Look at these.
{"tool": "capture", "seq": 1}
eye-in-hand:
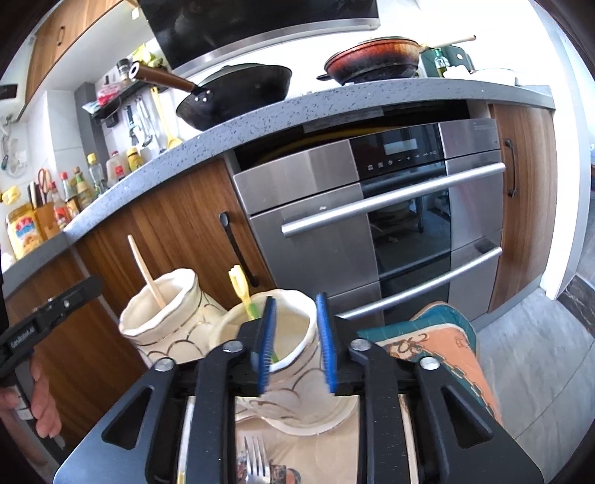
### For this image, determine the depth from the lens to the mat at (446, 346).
around 18.6 centimeters

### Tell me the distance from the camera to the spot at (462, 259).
around 45.4 centimeters

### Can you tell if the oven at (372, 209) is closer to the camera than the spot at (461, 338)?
no

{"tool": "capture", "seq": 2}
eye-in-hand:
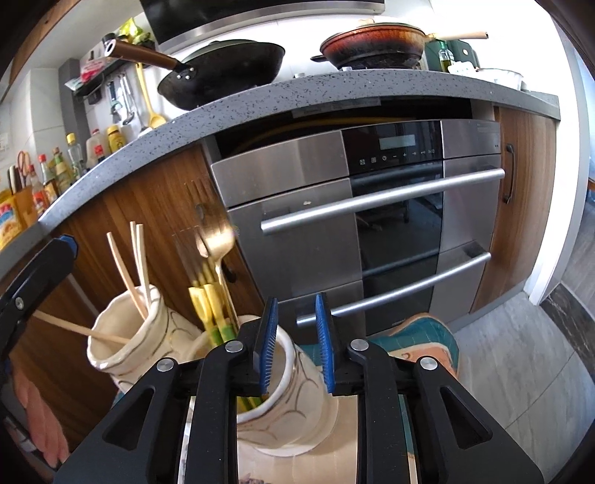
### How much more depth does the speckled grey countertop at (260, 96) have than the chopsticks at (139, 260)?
around 12.1 centimeters

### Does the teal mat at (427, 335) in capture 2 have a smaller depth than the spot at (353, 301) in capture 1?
yes

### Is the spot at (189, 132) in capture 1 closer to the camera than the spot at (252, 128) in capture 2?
no

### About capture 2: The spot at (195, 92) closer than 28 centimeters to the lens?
no

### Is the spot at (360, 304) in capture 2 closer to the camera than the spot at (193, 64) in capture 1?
yes

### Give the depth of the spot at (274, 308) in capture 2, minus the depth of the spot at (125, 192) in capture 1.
-20.8 centimeters

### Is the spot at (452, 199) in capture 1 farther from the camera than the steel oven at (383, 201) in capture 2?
yes

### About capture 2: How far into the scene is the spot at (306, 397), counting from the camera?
around 12.1 centimeters

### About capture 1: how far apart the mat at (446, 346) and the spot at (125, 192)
around 52.0 centimeters

